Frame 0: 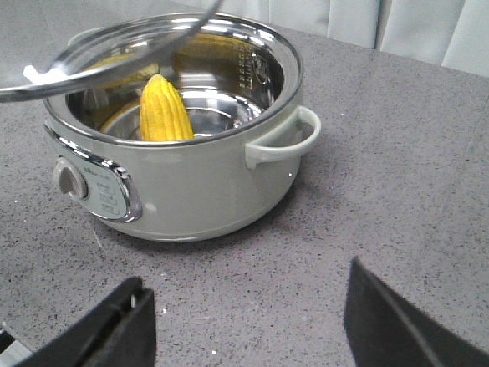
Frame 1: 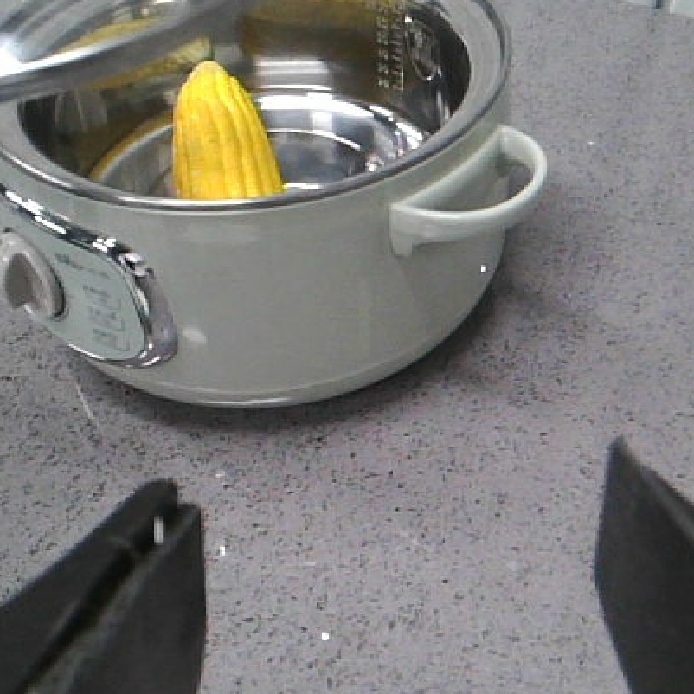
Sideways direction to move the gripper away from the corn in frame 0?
right
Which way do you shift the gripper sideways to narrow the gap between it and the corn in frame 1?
left
